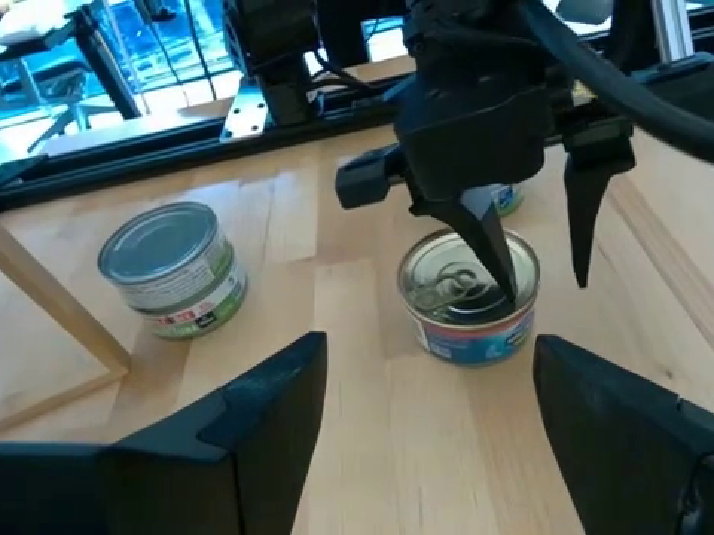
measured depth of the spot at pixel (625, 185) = 36.4 centimeters
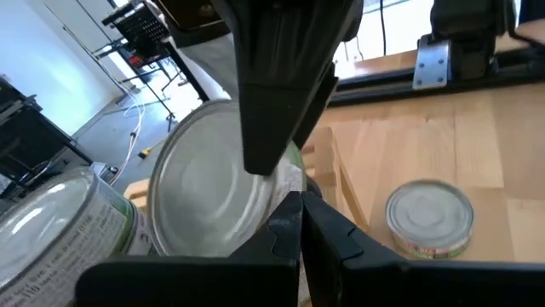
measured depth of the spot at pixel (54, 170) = 328.4 centimeters
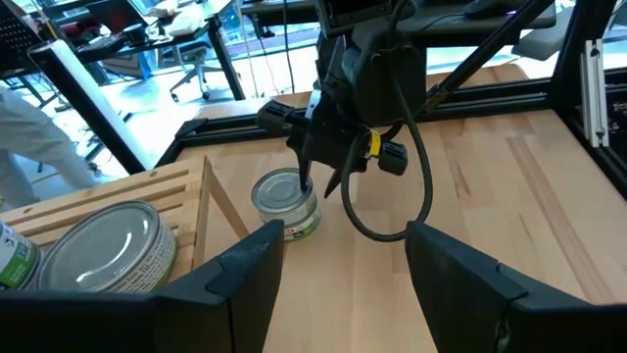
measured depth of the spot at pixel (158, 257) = 21.1 centimeters
